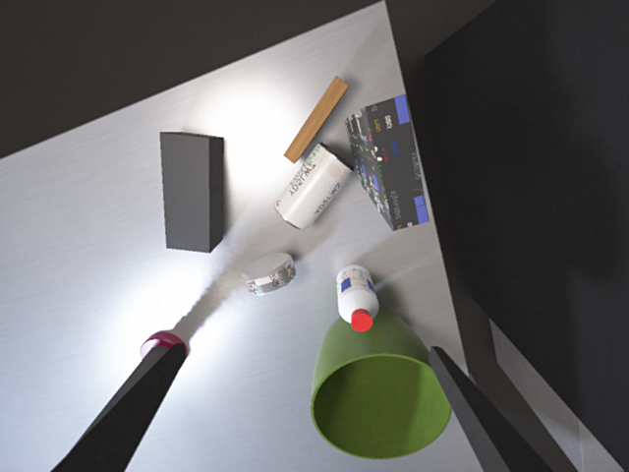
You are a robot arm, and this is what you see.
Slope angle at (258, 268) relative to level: 90 deg
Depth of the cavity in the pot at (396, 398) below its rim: 0.136 m
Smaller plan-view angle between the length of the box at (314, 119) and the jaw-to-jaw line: 55 deg
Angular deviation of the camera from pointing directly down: 19 deg
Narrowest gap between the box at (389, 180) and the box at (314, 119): 0.022 m
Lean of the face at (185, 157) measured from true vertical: 90 deg
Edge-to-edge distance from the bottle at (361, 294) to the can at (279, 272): 0.074 m
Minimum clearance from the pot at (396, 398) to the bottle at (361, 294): 0.015 m
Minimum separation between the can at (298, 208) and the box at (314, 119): 0.009 m
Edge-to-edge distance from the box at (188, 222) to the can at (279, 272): 0.059 m
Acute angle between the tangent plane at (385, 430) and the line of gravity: 3 deg
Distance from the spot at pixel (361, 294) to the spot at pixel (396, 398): 0.272 m
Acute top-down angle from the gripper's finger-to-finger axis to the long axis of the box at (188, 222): 85 deg
